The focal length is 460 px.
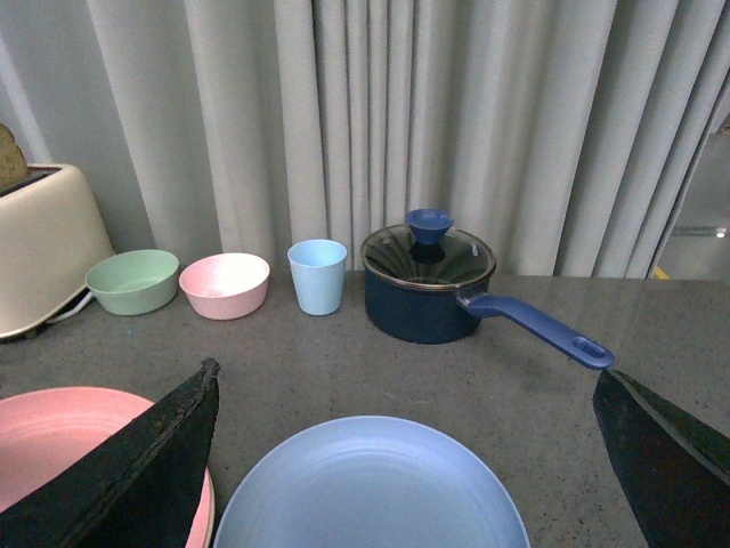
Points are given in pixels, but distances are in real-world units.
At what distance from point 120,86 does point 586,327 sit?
0.672m

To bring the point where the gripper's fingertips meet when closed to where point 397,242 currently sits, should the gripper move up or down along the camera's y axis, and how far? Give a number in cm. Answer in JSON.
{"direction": "up", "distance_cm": 7.2}

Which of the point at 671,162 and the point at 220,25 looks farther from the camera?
the point at 671,162

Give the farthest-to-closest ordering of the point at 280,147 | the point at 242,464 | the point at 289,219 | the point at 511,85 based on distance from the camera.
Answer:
the point at 289,219
the point at 280,147
the point at 511,85
the point at 242,464

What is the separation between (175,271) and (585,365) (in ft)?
1.717

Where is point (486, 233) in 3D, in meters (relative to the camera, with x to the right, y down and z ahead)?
(0.186, -0.071, 0.697)

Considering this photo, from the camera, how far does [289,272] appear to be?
0.711 meters

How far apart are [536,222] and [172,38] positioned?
0.556 m

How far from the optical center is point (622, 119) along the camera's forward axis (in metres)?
0.573

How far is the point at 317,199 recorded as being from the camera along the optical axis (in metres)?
0.657

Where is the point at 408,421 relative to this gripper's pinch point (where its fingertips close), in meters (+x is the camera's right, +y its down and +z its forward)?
(0.031, 0.106, 0.311)

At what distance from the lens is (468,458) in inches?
15.13

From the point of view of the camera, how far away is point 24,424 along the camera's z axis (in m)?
0.394

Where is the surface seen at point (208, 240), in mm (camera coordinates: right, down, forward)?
(-255, -64, 736)

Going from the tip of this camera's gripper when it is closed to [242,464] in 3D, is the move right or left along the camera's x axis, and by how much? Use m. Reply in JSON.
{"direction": "left", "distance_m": 0.119}

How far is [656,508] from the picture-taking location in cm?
8.1

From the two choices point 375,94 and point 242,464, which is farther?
point 375,94

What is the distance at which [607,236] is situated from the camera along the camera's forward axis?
68.7 centimetres

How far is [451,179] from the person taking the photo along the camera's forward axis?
2.212ft

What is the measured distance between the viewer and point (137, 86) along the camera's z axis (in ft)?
1.887

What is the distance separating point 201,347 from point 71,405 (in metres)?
0.159

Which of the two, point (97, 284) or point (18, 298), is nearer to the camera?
point (18, 298)

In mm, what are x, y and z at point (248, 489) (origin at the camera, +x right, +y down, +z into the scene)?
(-91, 162, 349)

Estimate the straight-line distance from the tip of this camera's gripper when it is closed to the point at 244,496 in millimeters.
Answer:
300

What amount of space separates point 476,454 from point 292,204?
42.5cm

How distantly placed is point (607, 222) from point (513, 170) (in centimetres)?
15.6

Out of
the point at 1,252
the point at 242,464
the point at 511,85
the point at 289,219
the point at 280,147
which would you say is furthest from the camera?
the point at 289,219
